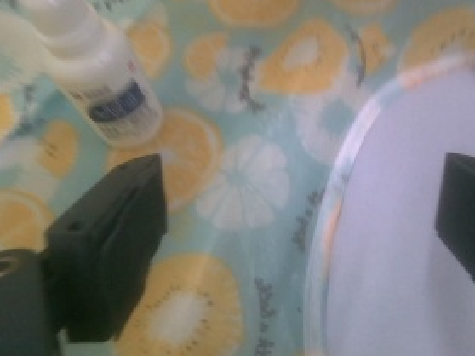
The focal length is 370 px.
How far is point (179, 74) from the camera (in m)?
0.187
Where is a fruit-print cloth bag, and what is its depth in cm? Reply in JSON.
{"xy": [286, 36], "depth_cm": 19.3}
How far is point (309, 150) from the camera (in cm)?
15.2
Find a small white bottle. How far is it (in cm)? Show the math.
Pixel: (94, 68)
Edges: (47, 67), (112, 23)
Size in the image = √((112 − 47)² + (67 − 23)²) = 78 px
Actual size ≈ 2.7 cm
Distance = focal length × actual size ÷ size in the image = 370 × 2.7 ÷ 78 = 12.8 cm
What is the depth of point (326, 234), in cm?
14.1
